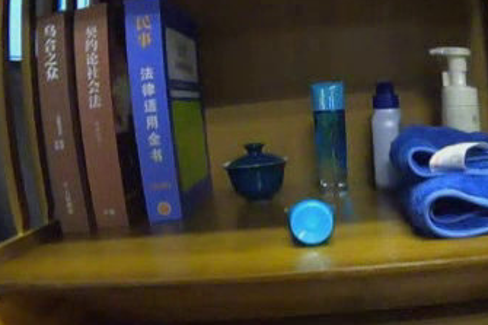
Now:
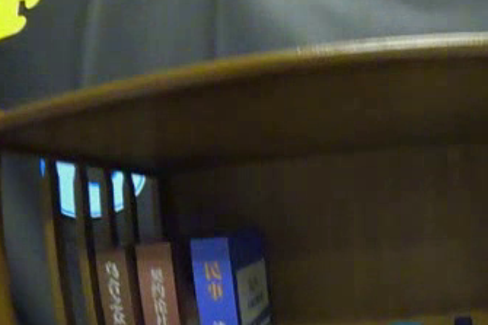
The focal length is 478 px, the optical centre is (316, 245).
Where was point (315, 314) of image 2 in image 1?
[243, 95]
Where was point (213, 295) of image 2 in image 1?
[142, 43]
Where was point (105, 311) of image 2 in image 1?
[40, 68]
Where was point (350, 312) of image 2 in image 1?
[276, 93]
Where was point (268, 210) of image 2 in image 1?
[201, 3]
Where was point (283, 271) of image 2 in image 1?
[213, 56]
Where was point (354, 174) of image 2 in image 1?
out of view
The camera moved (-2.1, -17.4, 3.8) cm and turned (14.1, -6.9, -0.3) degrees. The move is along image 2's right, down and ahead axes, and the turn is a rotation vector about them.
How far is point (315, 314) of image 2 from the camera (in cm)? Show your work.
Same point in image 1: (243, 95)
Lens distortion: too large to triangulate
Depth ≈ 60.7 cm
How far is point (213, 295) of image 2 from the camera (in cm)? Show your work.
Same point in image 1: (142, 43)
Lens distortion: too large to triangulate
Depth ≈ 46.0 cm
